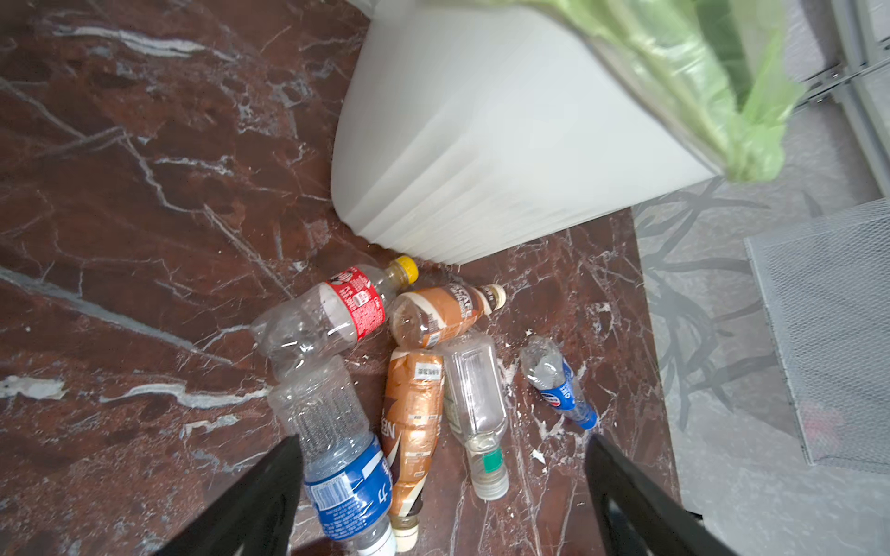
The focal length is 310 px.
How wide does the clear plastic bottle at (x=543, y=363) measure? In reality, the clear plastic bottle at (x=543, y=363) is 5.1 cm wide.
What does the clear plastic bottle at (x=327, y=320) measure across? A grasp on the clear plastic bottle at (x=327, y=320) requires a jaw opening of about 5.7 cm.
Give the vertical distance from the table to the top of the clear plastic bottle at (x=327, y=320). Measured up from the table, the highest point of the clear plastic bottle at (x=327, y=320) is at 6.2 cm.
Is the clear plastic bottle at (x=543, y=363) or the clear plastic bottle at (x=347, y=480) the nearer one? Comparing how far the clear plastic bottle at (x=543, y=363) and the clear plastic bottle at (x=347, y=480) are from the camera, the nearer is the clear plastic bottle at (x=347, y=480).
